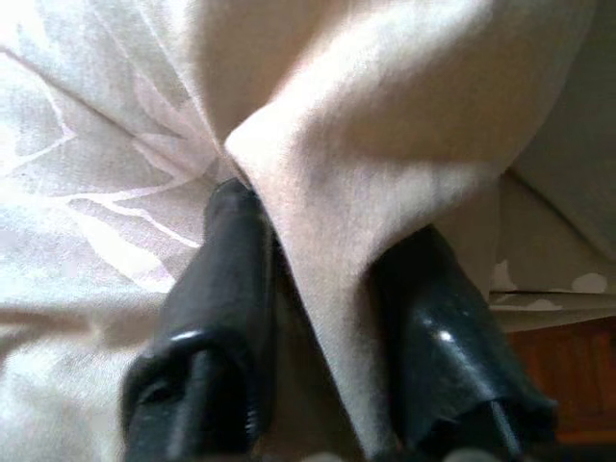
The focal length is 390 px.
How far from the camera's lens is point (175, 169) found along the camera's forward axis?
9.4cm

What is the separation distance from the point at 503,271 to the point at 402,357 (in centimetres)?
9.3

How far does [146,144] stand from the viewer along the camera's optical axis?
92 millimetres

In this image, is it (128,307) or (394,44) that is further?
(128,307)

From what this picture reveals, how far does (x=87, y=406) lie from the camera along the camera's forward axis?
0.290ft

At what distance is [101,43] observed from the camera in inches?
3.30

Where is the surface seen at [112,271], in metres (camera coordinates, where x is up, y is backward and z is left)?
(-0.011, -0.091, 0.047)

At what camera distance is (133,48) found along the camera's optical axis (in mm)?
83

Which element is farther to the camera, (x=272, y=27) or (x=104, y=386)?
(x=104, y=386)

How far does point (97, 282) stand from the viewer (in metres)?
0.090

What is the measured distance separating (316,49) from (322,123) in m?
0.015

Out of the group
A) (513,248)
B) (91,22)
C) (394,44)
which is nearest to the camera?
(394,44)

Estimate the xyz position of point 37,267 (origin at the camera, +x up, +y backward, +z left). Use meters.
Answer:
(-0.010, -0.091, 0.065)

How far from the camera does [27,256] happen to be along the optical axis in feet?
0.297

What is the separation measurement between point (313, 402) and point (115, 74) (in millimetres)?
82

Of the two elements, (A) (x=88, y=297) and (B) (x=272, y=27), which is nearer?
(B) (x=272, y=27)

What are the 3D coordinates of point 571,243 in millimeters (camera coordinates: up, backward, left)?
(-5, -126, -88)

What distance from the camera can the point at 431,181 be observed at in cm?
5.9

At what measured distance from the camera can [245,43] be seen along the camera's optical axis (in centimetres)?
6.5

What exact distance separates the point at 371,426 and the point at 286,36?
0.214 feet

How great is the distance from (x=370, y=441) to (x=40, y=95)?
4.00 inches

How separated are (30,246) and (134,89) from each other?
0.046 metres

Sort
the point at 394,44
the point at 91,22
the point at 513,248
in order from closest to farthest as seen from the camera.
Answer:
the point at 394,44 < the point at 91,22 < the point at 513,248
